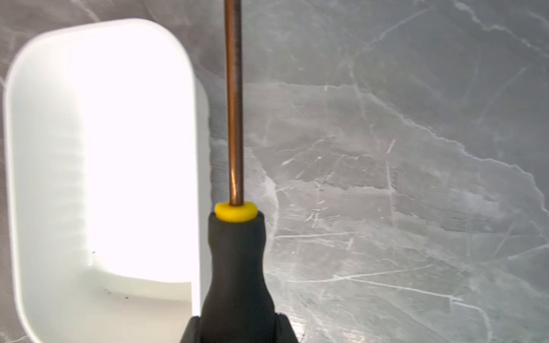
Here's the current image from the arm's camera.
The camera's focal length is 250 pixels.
Question: For this image, determine the depth of the spot at pixel <79, 145>. Give it in centimeters. No need to be exact. Number only.
Answer: 24

Question: How far is the white bin seen at <11, 170> from the screwdriver seen at <236, 263>? Give it in centimeters. No need to be exact. Number only.
Answer: 24

Question: Given the white bin seen at <11, 170> and the screwdriver seen at <236, 263>, return the one farther from the camera.
Answer: white bin

Question: Estimate the real-world distance between the spot at pixel <12, 282> and the spot at pixel <514, 258>. Give it in centimeters. No need to be exact. Number only.
Answer: 50

Question: distance camera the spot at pixel <272, 342>
Give it in centimeters. No need to be exact. Number only.
Answer: 7

